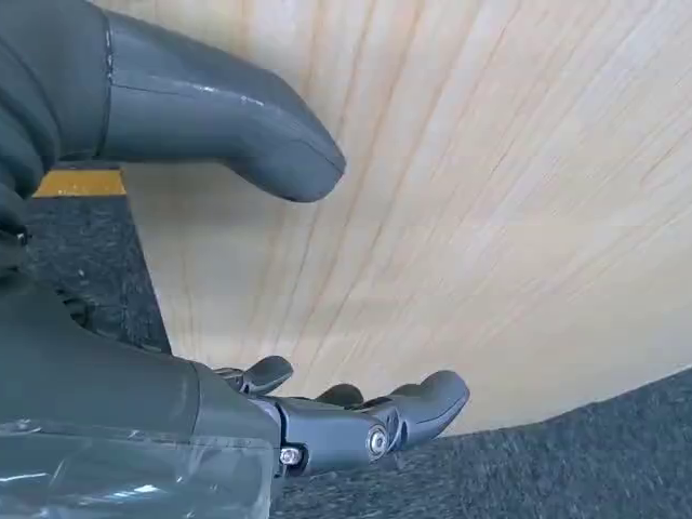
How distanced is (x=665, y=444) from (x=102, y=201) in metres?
1.25

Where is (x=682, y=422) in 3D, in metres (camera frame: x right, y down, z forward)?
(0.767, 0.371, 1.056)

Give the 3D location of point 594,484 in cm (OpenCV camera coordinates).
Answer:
(49.0, 44.6, 91.5)

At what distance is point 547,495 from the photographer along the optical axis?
0.87 meters

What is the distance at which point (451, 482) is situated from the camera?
831mm

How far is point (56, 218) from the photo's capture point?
0.79 metres

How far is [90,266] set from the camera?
30.22 inches

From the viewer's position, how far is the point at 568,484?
0.90 meters

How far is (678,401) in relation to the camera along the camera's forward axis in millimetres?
1080

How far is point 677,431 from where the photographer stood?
3.409ft

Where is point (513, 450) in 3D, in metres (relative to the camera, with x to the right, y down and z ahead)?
(0.322, 0.368, 0.896)

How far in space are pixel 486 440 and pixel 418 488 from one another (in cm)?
17.0

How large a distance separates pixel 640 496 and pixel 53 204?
4.082 ft

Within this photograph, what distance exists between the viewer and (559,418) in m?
0.96

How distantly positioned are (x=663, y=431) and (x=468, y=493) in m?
0.52

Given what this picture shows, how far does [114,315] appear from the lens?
0.75m
